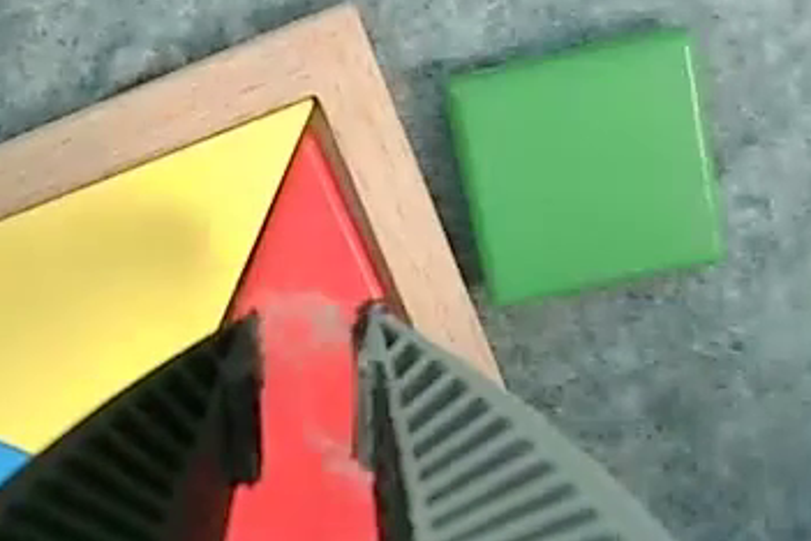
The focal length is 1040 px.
> How wide do my fingers need to spread to hold the green square seen at x=583, y=162 (mm)? No need to be exact.
36mm
> If you stretched a string from the red triangle seen at x=315, y=449 straight to the yellow triangle seen at x=58, y=292, how long would it be (mm)? No need to be exact.
46mm
> I want to know how far the yellow triangle seen at x=58, y=292 is from the camera. (Unit: mm) No need to be exact.
159mm
